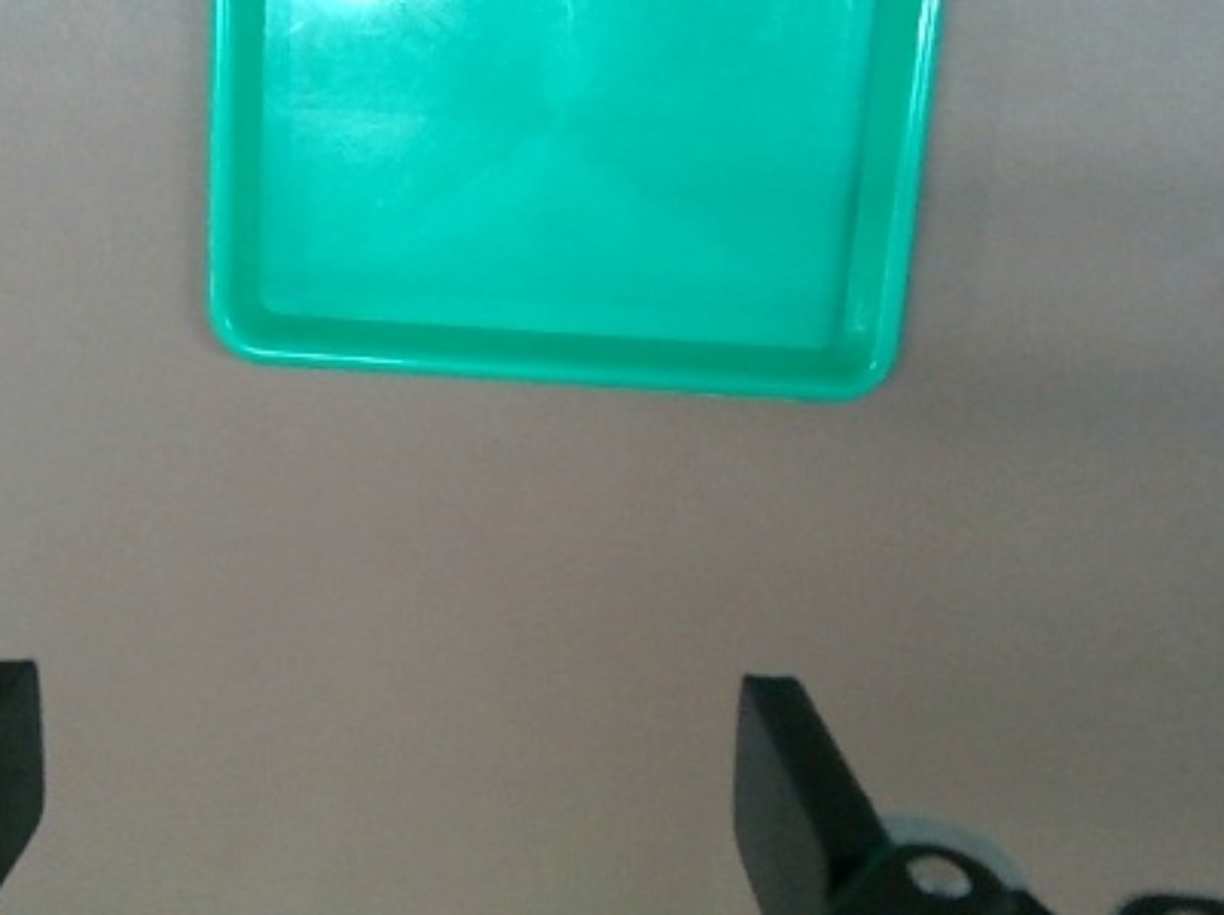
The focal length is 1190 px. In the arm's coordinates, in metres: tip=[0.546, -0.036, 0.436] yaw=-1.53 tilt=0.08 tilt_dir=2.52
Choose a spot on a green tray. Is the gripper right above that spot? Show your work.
Green tray: at (566, 129)
Going straight down, the gripper lands at: (488, 287)
Error right in the picture ≈ 0.039 m
Error up in the picture ≈ 0.078 m
Picture right, in the arm's axes = (cos(yaw), sin(yaw)) = (cos(-1.53), sin(-1.53)) = (0.041, -0.999)
Picture up, in the arm's axes = (-sin(yaw), cos(yaw)) = (0.999, 0.041)
Move = error right × picture right + error up × picture up = 0.039 × (0.041, -0.999) + 0.078 × (0.999, 0.041) = (0.080, -0.036) m
New position = tip + move = (0.546, -0.036) + (0.080, -0.036) = (0.626, -0.072) m
Distance to move = √(0.080² + (-0.036)²) = 0.088 m
Lined up (within 0.02 m)? 0.088 ≥ 0.02, so no
